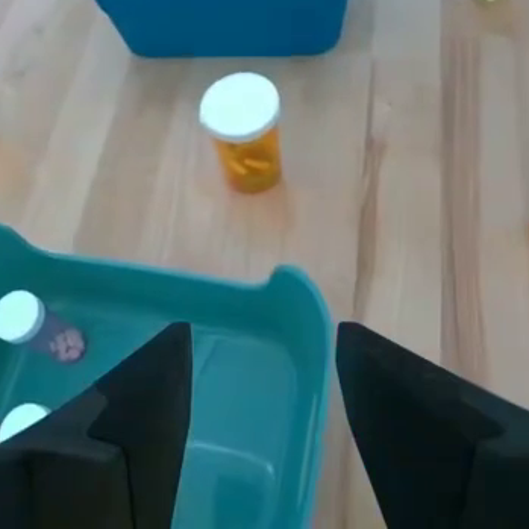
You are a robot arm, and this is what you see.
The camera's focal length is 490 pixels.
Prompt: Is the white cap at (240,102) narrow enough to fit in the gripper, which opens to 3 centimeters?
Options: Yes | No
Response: No

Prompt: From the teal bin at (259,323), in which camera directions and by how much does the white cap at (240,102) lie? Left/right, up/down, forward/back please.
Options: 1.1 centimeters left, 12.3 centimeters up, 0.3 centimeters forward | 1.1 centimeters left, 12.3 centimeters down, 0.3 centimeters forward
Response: 1.1 centimeters left, 12.3 centimeters up, 0.3 centimeters forward

